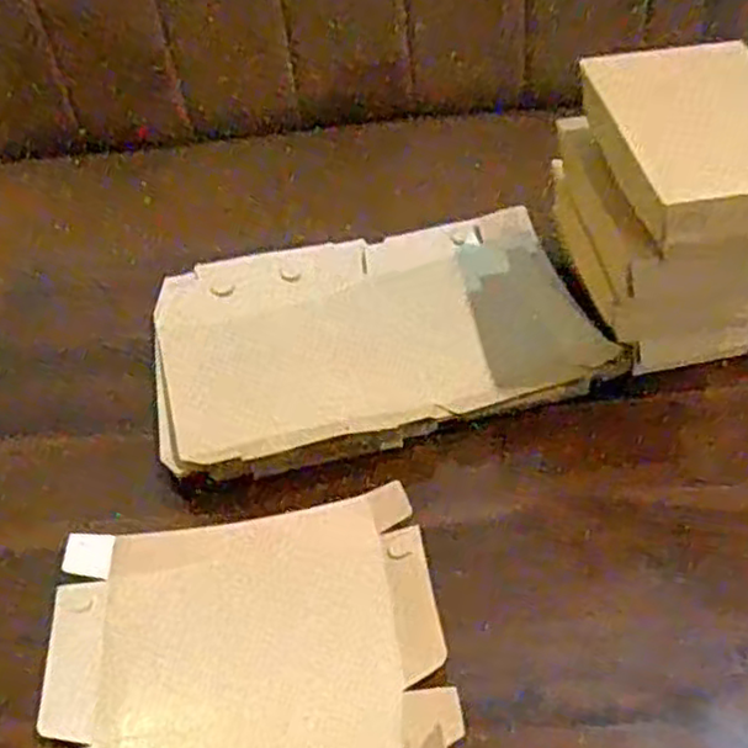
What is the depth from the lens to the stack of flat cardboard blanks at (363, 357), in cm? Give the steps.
Edges: (158, 444), (630, 357)
Physical span parallel to the image plane ≈ 38.5 cm
Apparent span = √((630 - 158)² + (444 - 357)²) = 480 px
Focal length ≈ 830 px
Distance = focal length × physical span / apparent span = 830 × 38.5 / 480 = 66.6 cm
